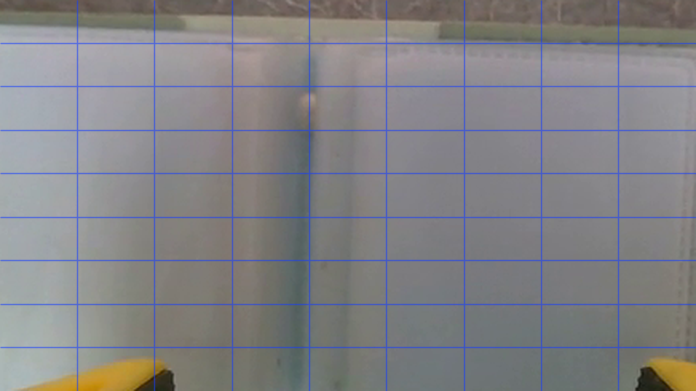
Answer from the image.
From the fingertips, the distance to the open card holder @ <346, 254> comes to 0.023 meters.
